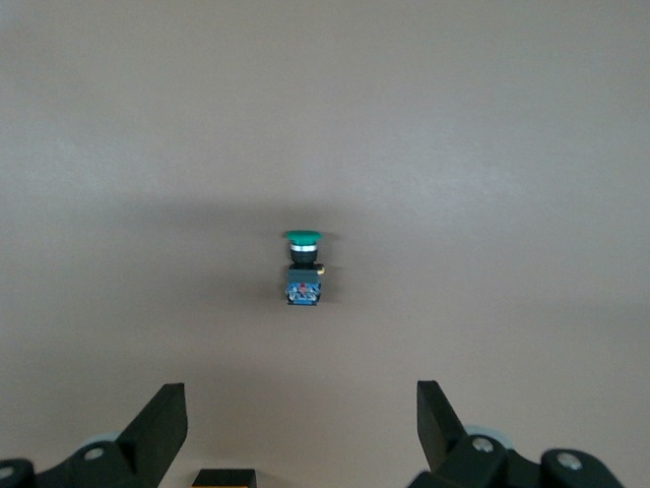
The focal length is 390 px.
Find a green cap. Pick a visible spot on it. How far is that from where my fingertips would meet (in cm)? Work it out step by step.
Where the fingertips would meet: pixel (301, 388), depth ≈ 16.4 cm
Green cap: pixel (301, 238), depth ≈ 41.1 cm
Ahead = object depth − fingertip depth = 41.1 − 16.4 = 24.7 cm
Right of the fingertips ≈ -1.7 cm
Down from the fingertips ≈ -6.7 cm
Straight-line distance = √(ahead² + right² + down²) = √(24.7² + (-1.7)² + (-6.7)²) = 25.6 cm
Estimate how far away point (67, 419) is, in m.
0.489
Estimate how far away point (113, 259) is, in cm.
45.8
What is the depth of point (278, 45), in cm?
41.3
